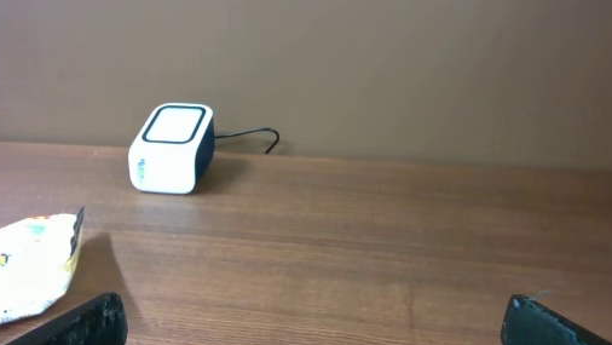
Forward gap along the tool axis between gripper tips and the snack bag at <1, 276>?
6.8 inches.

Would you say the snack bag at <1, 276> is left or right of the gripper?
Left.

